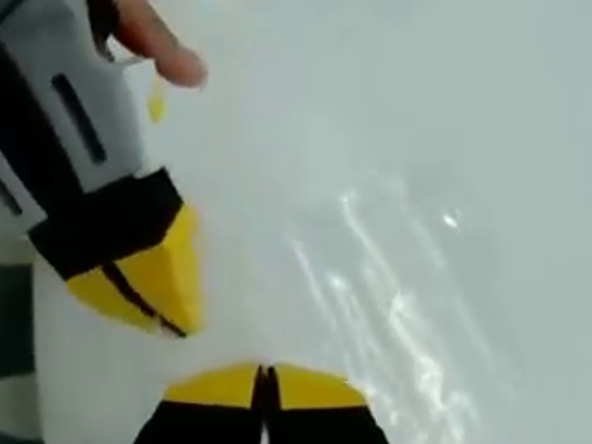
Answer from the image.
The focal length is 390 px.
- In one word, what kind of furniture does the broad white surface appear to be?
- Table
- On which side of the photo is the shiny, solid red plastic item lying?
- The shiny plastic item is on the right, but it is clear rather than red.
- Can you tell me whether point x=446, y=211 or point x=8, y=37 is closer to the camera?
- Point x=8, y=37
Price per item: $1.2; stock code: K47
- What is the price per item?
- $1.2
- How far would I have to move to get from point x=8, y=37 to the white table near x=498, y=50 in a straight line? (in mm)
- Approx. 447 millimeters
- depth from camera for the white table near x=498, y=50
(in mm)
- Approx. 367 millimeters
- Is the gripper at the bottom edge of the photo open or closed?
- The gripper is closed, with its two fingers together.
